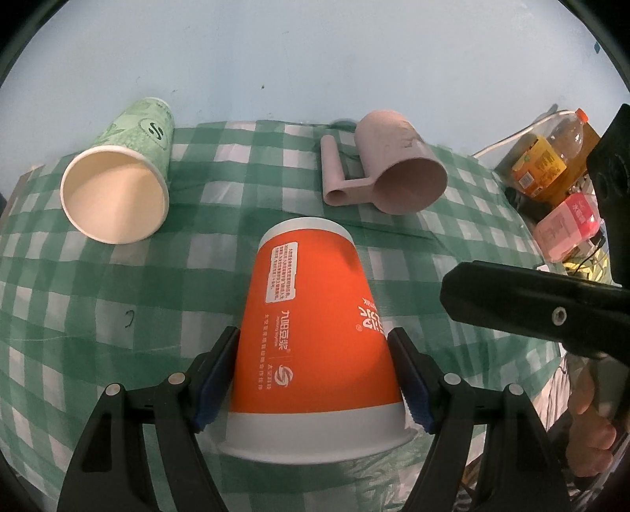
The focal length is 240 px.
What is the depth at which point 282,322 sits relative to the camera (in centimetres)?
8.8

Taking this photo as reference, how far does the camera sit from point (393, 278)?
191mm

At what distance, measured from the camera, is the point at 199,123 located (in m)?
0.23

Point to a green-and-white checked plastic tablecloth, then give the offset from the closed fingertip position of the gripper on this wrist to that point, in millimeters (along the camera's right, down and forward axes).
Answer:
(118, 284), offset (-140, -21, 2)

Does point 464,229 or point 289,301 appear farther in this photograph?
point 464,229

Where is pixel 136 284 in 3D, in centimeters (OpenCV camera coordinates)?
(-12.4, 1.4, 13.7)

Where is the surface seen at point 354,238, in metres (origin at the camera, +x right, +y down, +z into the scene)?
(0.034, -0.023, 0.199)

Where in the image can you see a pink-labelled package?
(571,221)

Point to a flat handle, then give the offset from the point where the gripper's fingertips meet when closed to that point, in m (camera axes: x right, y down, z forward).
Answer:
[333, 163], offset (0.019, -0.130, 0.082)

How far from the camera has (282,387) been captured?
0.237ft

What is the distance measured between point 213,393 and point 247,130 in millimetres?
259

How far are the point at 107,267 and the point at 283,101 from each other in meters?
0.25

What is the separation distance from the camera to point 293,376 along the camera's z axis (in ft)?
0.24

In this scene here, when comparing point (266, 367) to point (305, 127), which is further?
point (305, 127)

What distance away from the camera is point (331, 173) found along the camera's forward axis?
0.20 metres

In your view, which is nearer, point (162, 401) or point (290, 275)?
point (162, 401)

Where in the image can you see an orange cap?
[581, 115]

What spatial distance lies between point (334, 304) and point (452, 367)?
0.485 feet

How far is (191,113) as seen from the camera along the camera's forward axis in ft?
0.70

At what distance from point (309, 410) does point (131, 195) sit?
0.654 ft

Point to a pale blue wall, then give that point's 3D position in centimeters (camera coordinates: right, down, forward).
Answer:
[315, 59], at (0.3, -21.9, 18.9)

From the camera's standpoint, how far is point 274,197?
199 millimetres
